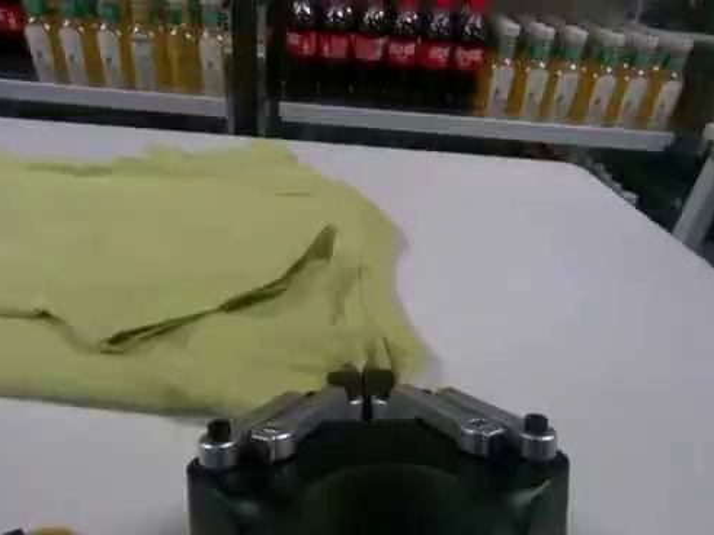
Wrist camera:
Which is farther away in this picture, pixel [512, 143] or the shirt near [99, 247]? pixel [512, 143]
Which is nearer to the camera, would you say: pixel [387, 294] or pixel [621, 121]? pixel [387, 294]
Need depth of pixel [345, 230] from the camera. roughly 37.1 cm
